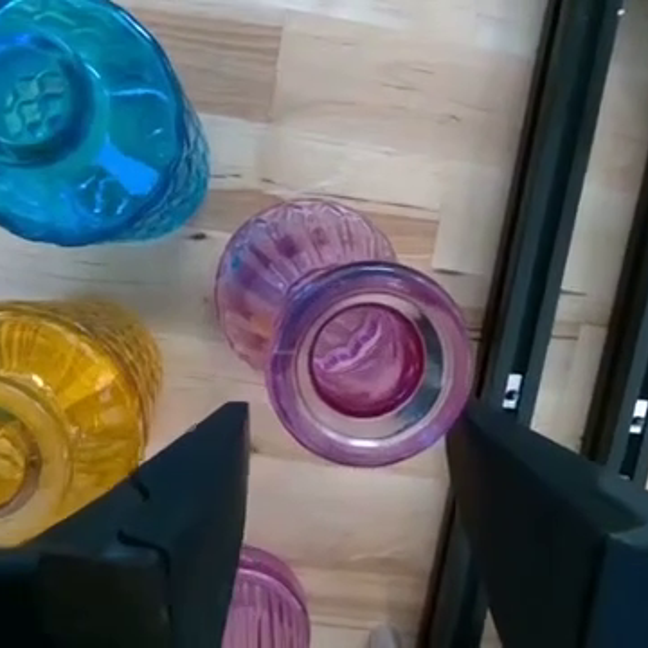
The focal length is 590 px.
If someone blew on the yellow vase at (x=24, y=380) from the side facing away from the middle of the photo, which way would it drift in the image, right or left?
right
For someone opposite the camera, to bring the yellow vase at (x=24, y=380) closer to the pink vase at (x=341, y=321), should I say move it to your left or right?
left
